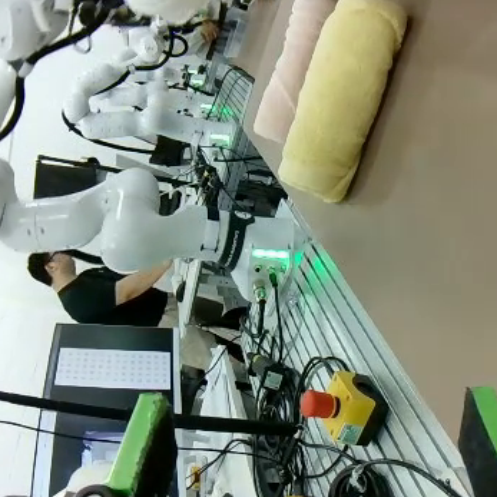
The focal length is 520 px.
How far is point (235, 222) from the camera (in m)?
1.057
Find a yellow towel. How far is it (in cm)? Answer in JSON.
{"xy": [360, 39], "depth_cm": 46.8}
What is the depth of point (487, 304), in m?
0.326
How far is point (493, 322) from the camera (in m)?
0.318
